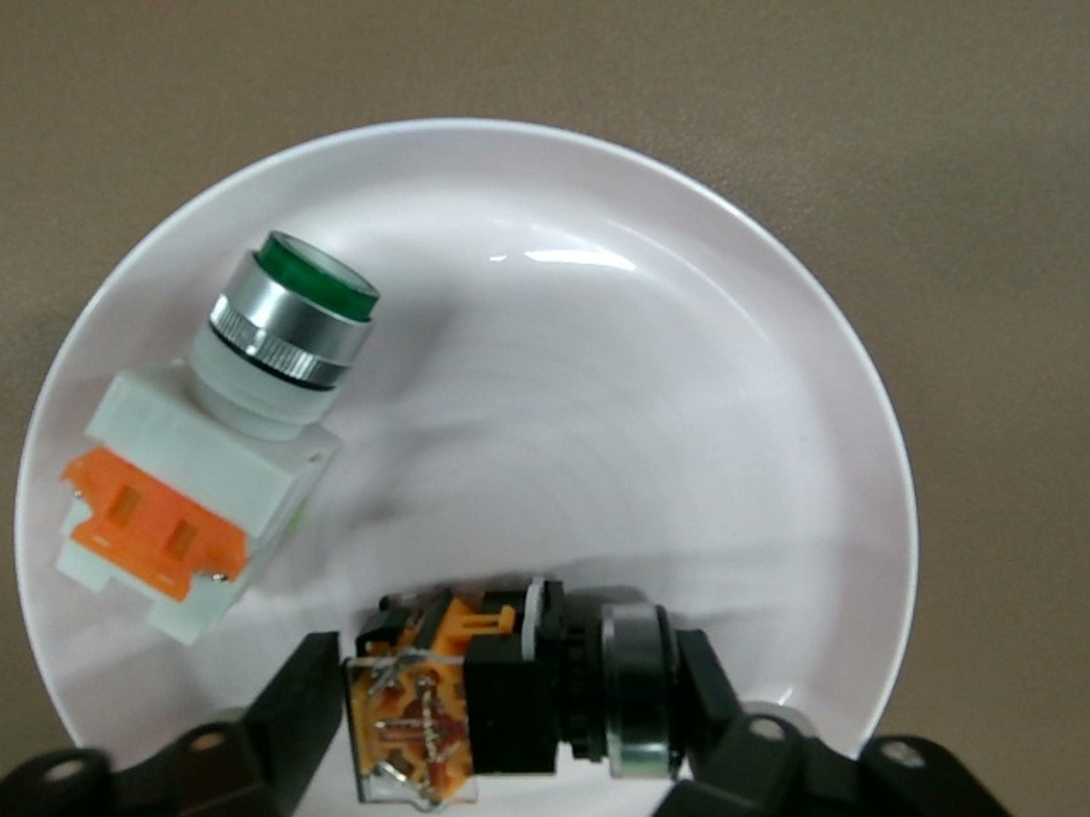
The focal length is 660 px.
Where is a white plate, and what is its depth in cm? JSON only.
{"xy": [607, 390], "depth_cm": 14.2}
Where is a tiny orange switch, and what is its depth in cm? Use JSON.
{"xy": [145, 526], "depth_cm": 12.0}
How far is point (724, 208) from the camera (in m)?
0.119
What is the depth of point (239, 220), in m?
0.125
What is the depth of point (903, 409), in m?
0.148
